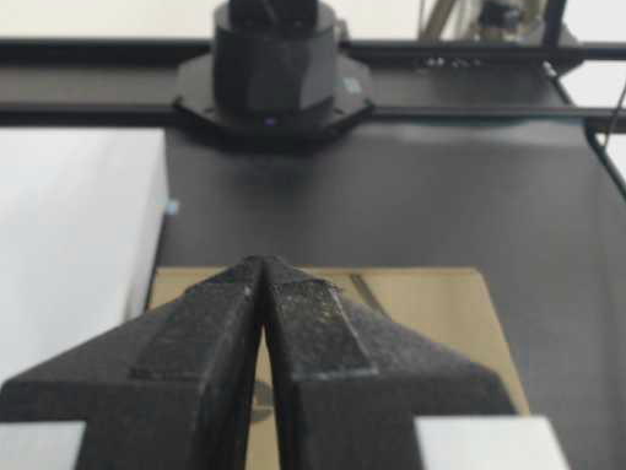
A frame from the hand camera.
Q1. The spot at pixel column 362, row 86 is how far from the camera?
A. 493 millimeters
B. 788 millimeters
A1. B.

Q2. distance camera the spot at pixel column 457, row 187
A. 400 millimeters
B. 694 millimeters
C. 1203 millimeters
D. 2085 millimeters
A2. B.

Q3. Estimate the distance from the camera to the spot at pixel column 605, row 422.
A. 461 millimeters
B. 283 millimeters
A3. A.

Q4. How far is the spot at pixel column 182, row 151 located from the spot at pixel column 605, row 422?
A. 1456 millimeters
B. 438 millimeters
C. 798 millimeters
A4. B.

Q5. So how far away from us is the spot at pixel column 564, row 352 in this picture?
A. 113 millimeters
B. 52 millimeters
C. 243 millimeters
D. 521 millimeters
A5. D.

Q6. What's farther from the viewpoint: the spot at pixel column 589, row 428 or the spot at pixel column 182, row 151?
A. the spot at pixel column 182, row 151
B. the spot at pixel column 589, row 428
A6. A.

Q7. What distance is the spot at pixel column 275, row 185 from the camera at?
A. 2394 millimeters
B. 361 millimeters
C. 678 millimeters
D. 1274 millimeters
A7. C.

Q8. The spot at pixel column 564, row 352 is how far from the spot at pixel column 275, row 185?
A. 279 millimeters
B. 2180 millimeters
C. 554 millimeters
D. 1099 millimeters
A8. A.

